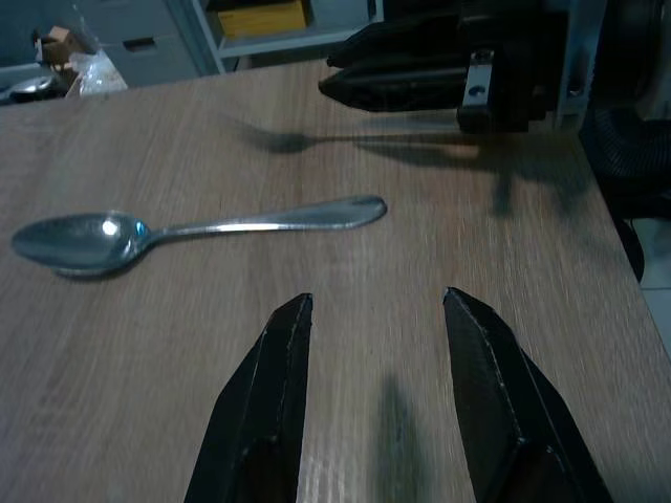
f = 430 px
**Question:** How much distance separates the camera from the spoon near (189,227)? Tell me briefly.
**Answer:** The scene depth at the spoon near (189,227) is 9.2in.

**Question:** Pixel (431,336) vs pixel (355,36), which is nearer the lens? Use a full sentence.
**Answer:** The nearer to the camera, of pixel (431,336) and pixel (355,36), is pixel (431,336).

**Question:** Where along the depth axis is pixel (186,439), counting from the camera? Tell me briefly.
**Answer:** Measured from the camera, pixel (186,439) is 7.2in away.

**Question:** Which lies at a shorter distance from the camera: pixel (176,123) or pixel (513,356)? Use a full sentence.
**Answer:** When pixel (176,123) and pixel (513,356) are compared by distance to the camera, the closer is pixel (513,356).

